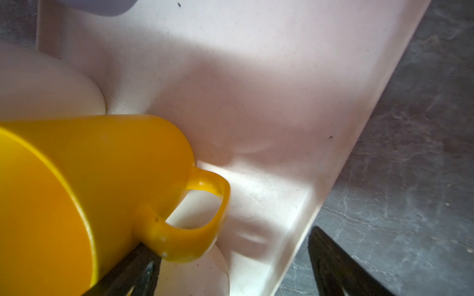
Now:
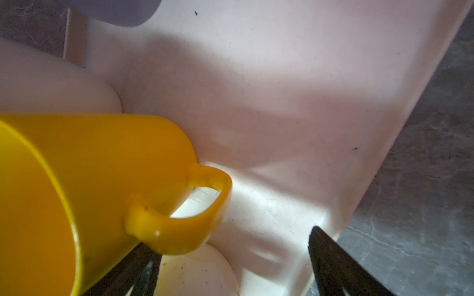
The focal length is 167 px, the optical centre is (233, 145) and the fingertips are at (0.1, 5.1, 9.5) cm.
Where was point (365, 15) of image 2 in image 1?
[339, 13]
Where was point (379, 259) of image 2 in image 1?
[351, 233]
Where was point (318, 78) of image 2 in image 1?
[297, 72]
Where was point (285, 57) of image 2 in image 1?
[267, 51]
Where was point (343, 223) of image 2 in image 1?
[320, 204]
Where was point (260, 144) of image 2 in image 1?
[245, 135]
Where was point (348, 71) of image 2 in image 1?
[324, 66]
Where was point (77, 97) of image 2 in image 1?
[58, 91]
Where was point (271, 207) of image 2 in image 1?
[256, 193]
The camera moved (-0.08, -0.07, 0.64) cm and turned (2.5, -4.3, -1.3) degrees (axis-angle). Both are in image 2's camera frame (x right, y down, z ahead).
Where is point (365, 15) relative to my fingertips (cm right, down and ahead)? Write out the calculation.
In image 1: (339, 13)
Lens distortion: small, but non-square pixels can throw off triangulation
Depth ≈ 10.5 cm
Right of the camera ≈ 8.3 cm
Down from the camera ≈ -7.6 cm
From the fingertips = (right, down, depth) − fingertips = (8.3, -7.6, 10.5) − (0.1, 5.1, 9.5) = (8.2, -12.7, 1.0) cm
Between the fingers? no
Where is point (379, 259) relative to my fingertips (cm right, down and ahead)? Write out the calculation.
In image 1: (351, 233)
Lens distortion: small
Without the rotation = (351, 233) rotated by (-2.5, 4.3, 1.3) degrees = (372, 251)
Parallax in y = 251 − 259 = -8 px, too small to triangulate
Depth ≈ 12.6 cm
Right of the camera ≈ 11.1 cm
Down from the camera ≈ 8.1 cm
From the fingertips = (right, down, depth) − fingertips = (11.1, 8.1, 12.6) − (0.1, 5.1, 9.5) = (11.0, 3.0, 3.1) cm
Between the fingers? no
